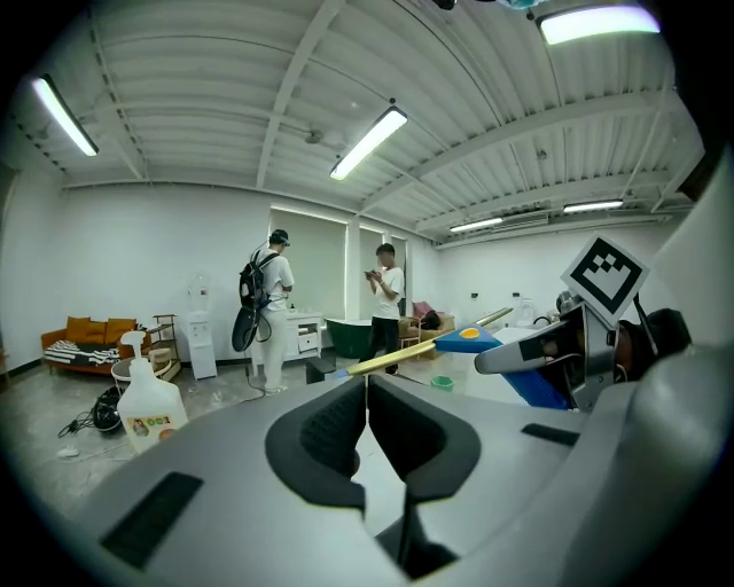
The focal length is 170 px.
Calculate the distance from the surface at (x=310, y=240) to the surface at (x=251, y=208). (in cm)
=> ~120.0 cm
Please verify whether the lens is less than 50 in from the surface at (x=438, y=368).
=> nope
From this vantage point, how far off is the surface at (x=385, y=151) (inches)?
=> ~78.0 in
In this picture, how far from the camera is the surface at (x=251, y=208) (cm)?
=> ~246.5 cm
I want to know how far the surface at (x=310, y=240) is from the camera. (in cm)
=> ~318.8 cm
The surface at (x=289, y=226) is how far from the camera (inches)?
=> ~115.4 in
